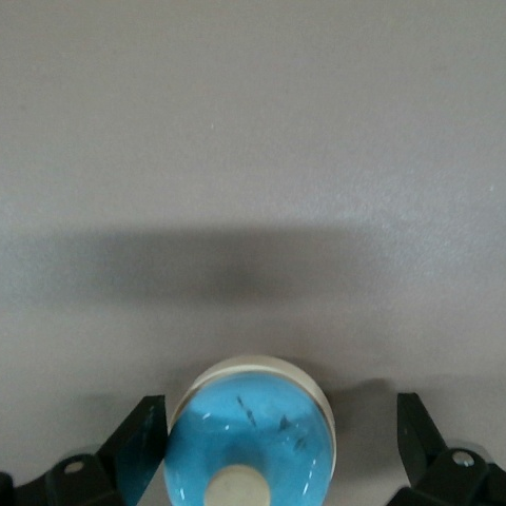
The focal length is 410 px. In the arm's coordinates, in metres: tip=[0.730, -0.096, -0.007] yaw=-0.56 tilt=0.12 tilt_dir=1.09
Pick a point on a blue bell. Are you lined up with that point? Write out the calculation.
Blue bell: at (251, 431)
Where the gripper would land: (281, 403)
Error right in the picture ≈ -0.007 m
Error up in the picture ≈ 0.004 m
Picture right, in the arm's axes = (cos(yaw), sin(yaw)) = (cos(-0.56), sin(-0.56)) = (0.847, -0.531)
Picture up, in the arm's axes = (-sin(yaw), cos(yaw)) = (0.531, 0.847)
Move = error right * picture right + error up * picture up = -0.007 * (0.847, -0.531) + 0.004 * (0.531, 0.847) = (-0.004, 0.007) m
Goal = tip + move = (0.730, -0.096) + (-0.004, 0.007) = (0.726, -0.089) m
Length of the move = sqrt((-0.004)^2 + 0.007^2) = 0.008 m
Lined up (within 0.02 m)? 0.008 < 0.02, so yes
